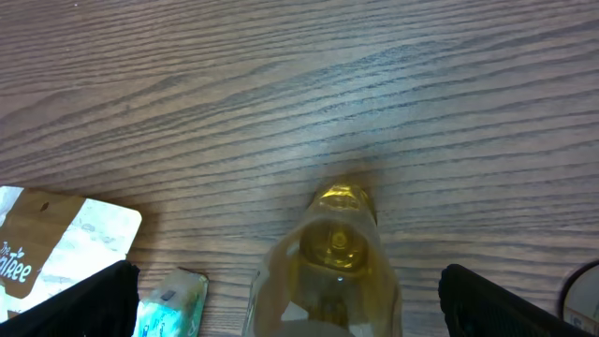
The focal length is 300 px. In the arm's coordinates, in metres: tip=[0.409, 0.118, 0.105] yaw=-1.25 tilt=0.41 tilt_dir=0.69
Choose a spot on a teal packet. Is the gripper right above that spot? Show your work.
Teal packet: at (169, 309)
Going straight down, the gripper lands at: (323, 210)
Error right in the image ≈ -0.085 m
Error up in the image ≈ -0.052 m
Image right, in the arm's axes = (cos(yaw), sin(yaw)) = (cos(-1.25), sin(-1.25)) = (0.315, -0.949)
Image up, in the arm's axes = (-sin(yaw), cos(yaw)) = (0.949, 0.315)
Move = error right × image right + error up × image up = -0.085 × (0.315, -0.949) + (-0.052) × (0.949, 0.315) = (-0.076, 0.064) m
Goal = tip + move = (0.409, 0.118) + (-0.076, 0.064) = (0.333, 0.182) m
Length of the move = √((-0.076)² + 0.064²) = 0.099 m
Lined up (within 0.02 m)? 0.099 ≥ 0.02, so no
